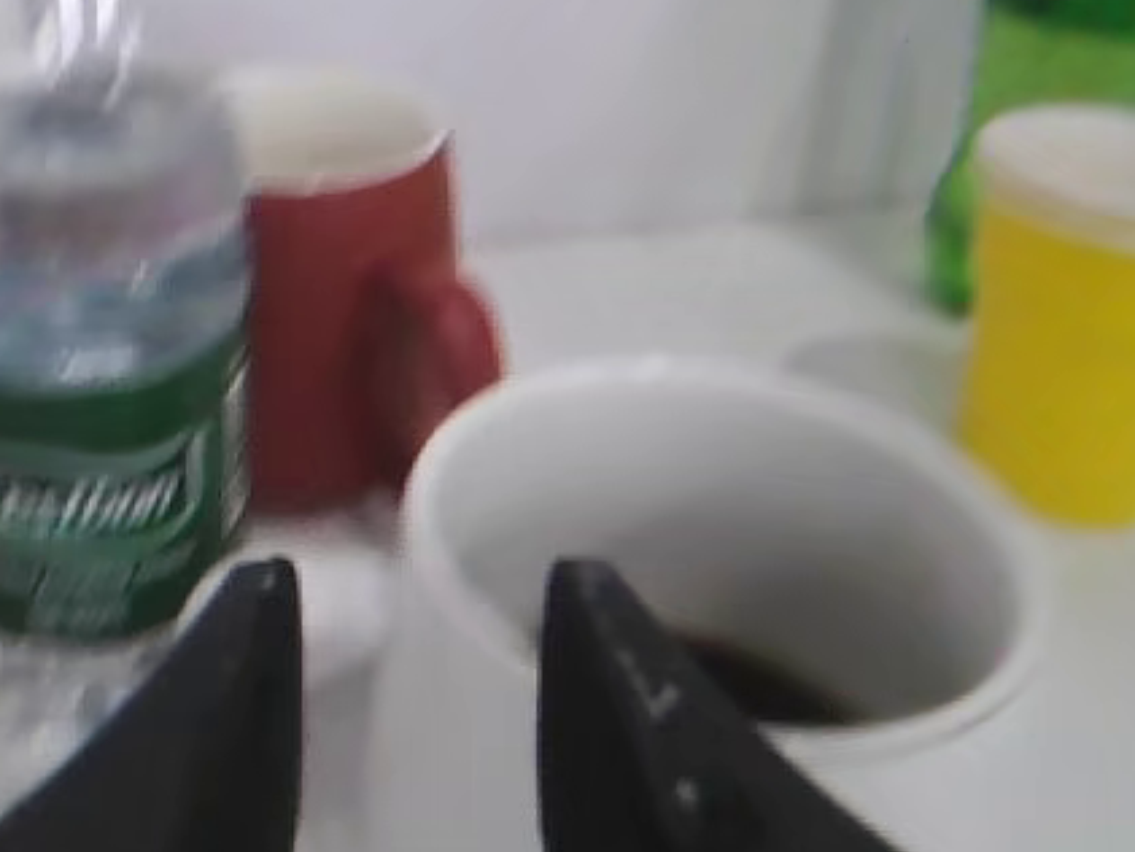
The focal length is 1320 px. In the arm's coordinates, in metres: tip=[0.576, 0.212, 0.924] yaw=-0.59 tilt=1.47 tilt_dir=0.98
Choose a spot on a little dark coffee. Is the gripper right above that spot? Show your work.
Little dark coffee: at (756, 678)
Where the gripper would land: below the image
Error right in the image ≈ 0.058 m
Error up in the image ≈ 0.073 m
Image right, in the arm's axes = (cos(yaw), sin(yaw)) = (cos(-0.59), sin(-0.59)) = (0.831, -0.556)
Image up, in the arm's axes = (-sin(yaw), cos(yaw)) = (0.556, 0.831)
Move = error right × image right + error up × image up = 0.058 × (0.831, -0.556) + 0.073 × (0.556, 0.831) = (0.089, 0.028) m
New position = tip + move = (0.576, 0.212) + (0.089, 0.028) = (0.665, 0.240) m
Length of the move = √(0.089² + 0.028²) = 0.093 m
Lined up (within 0.02 m)? 0.093 ≥ 0.02, so no
